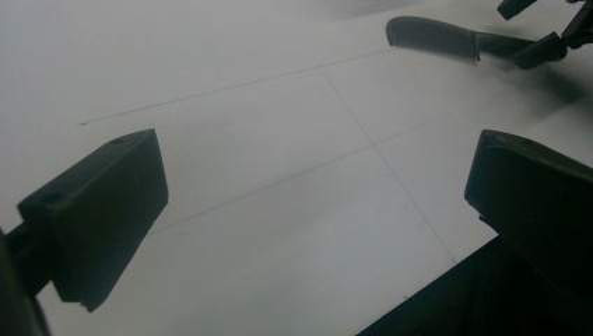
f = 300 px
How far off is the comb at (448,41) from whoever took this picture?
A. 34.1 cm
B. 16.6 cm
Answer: A.
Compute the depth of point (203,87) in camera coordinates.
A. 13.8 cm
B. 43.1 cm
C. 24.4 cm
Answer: C.
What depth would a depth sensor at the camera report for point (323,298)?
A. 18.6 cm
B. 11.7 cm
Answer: A.
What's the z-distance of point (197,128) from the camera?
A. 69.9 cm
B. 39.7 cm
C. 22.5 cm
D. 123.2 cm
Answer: C.
